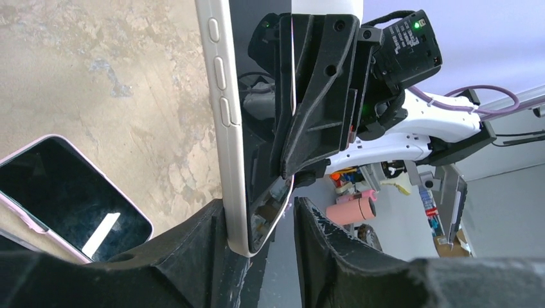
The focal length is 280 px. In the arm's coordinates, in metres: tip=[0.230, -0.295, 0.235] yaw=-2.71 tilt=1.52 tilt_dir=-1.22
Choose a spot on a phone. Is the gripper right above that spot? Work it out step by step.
Phone: pixel (59, 192)
Spot straight below the gripper: (62, 267)
Error right in the image ≈ -0.033 m
Error up in the image ≈ 0.058 m
Image right, in the arm's axes = (cos(yaw), sin(yaw)) = (cos(-2.71), sin(-2.71)) = (-0.908, -0.418)
Image up, in the arm's axes = (-sin(yaw), cos(yaw)) = (0.418, -0.908)
Move = error right · image right + error up · image up = -0.033 · (-0.908, -0.418) + 0.058 · (0.418, -0.908) = (0.054, -0.039) m
Goal = tip + move = (0.230, -0.295) + (0.054, -0.039) = (0.284, -0.334) m
Length of the move = √(0.054² + (-0.039)²) = 0.067 m
Lined up (within 0.02 m)? 0.067 ≥ 0.02, so no
